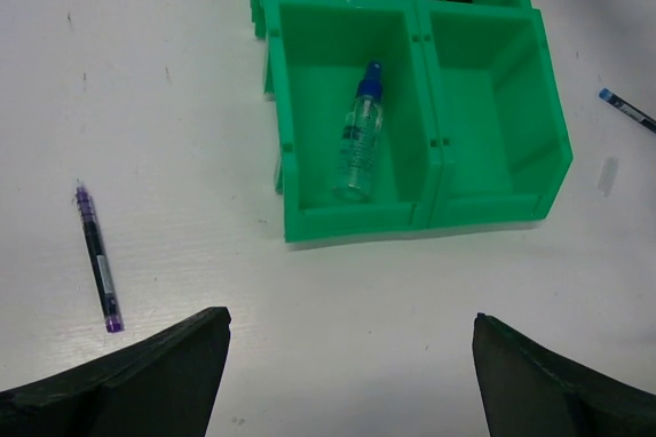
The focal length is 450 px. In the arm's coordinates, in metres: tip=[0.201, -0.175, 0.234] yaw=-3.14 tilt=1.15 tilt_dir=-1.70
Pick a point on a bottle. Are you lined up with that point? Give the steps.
Bottle: at (357, 153)
Going straight down, the gripper lands at: (279, 359)
Error right in the picture ≈ 0.053 m
Error up in the picture ≈ 0.171 m
Picture right, in the arm's axes = (cos(yaw), sin(yaw)) = (cos(-3.14), sin(-3.14)) = (-1.000, -0.002)
Picture up, in the arm's axes = (-sin(yaw), cos(yaw)) = (0.002, -1.000)
Move = error right · picture right + error up · picture up = 0.053 · (-1.000, -0.002) + 0.171 · (0.002, -1.000) = (-0.053, -0.171) m
Goal = tip + move = (0.201, -0.175) + (-0.053, -0.171) = (0.148, -0.346) m
Length of the move = √((-0.053)² + (-0.171)²) = 0.179 m
Lined up (within 0.02 m)? 0.179 ≥ 0.02, so no
